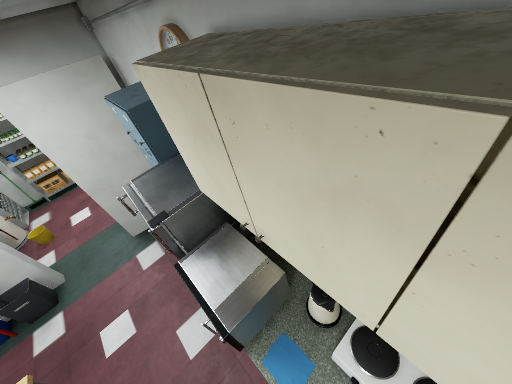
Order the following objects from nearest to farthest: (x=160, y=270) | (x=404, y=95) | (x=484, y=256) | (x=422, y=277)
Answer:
(x=404, y=95) → (x=484, y=256) → (x=422, y=277) → (x=160, y=270)

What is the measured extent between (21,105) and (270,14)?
2406mm

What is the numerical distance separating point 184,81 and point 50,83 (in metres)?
2.23

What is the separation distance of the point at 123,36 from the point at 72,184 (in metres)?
4.33

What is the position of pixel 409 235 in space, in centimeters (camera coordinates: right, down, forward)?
(20.1, 5.7, 28.3)

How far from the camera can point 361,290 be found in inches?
18.57

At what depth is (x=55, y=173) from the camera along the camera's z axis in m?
4.23

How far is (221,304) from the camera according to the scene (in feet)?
3.23

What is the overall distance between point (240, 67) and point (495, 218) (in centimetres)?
39.6

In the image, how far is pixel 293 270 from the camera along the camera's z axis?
52.15 inches

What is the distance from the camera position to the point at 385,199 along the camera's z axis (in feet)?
0.91

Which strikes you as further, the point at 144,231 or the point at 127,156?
the point at 144,231

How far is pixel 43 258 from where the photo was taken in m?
3.17

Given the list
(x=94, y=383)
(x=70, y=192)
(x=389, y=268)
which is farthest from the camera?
(x=70, y=192)

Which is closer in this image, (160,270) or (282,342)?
(282,342)

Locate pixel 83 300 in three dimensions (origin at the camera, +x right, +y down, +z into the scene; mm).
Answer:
(-2027, 1275, 2531)

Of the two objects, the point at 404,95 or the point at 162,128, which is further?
the point at 162,128

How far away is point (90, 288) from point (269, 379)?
2668mm

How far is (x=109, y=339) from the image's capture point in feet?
7.07

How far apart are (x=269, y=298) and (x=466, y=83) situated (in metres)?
1.04

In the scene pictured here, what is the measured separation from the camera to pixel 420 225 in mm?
261

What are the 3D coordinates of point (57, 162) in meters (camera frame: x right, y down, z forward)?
(-2.005, -0.298, 2.175)

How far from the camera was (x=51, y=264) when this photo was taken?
3.05 metres
